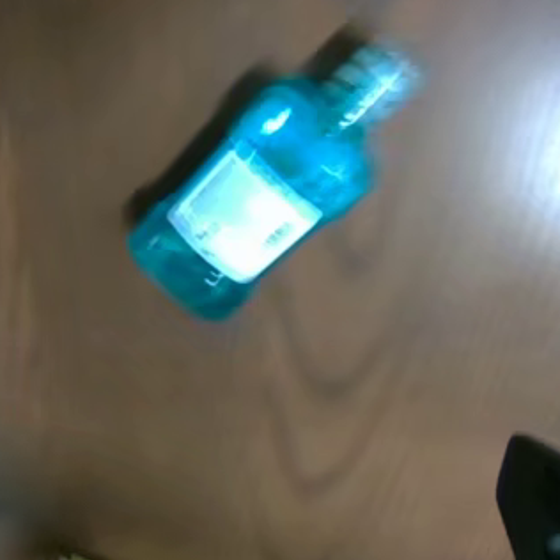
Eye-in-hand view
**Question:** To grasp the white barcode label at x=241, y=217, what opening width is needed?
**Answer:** 58 mm

